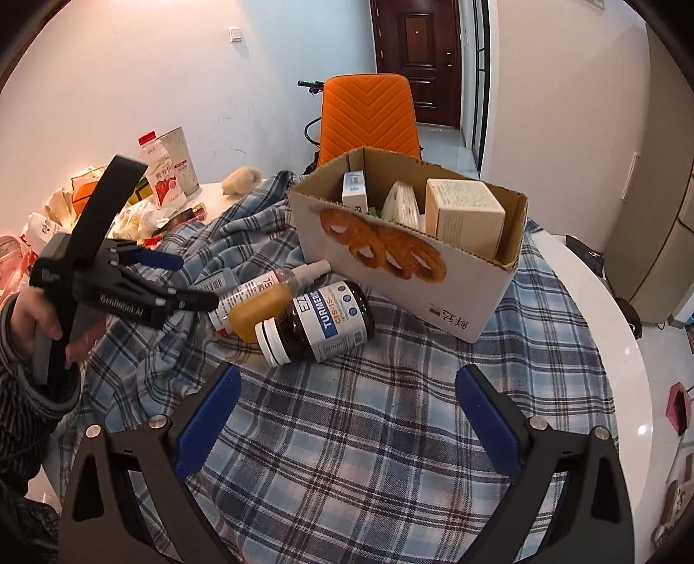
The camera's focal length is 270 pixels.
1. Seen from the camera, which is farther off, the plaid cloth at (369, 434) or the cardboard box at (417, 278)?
cardboard box
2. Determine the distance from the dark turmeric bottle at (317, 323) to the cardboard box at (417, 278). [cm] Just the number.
9
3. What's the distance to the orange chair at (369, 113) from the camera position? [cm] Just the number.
90
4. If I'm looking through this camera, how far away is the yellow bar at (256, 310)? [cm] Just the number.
22
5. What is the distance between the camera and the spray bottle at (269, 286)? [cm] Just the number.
23
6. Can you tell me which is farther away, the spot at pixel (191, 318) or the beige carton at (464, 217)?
spot at pixel (191, 318)
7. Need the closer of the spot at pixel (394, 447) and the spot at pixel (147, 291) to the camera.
spot at pixel (147, 291)
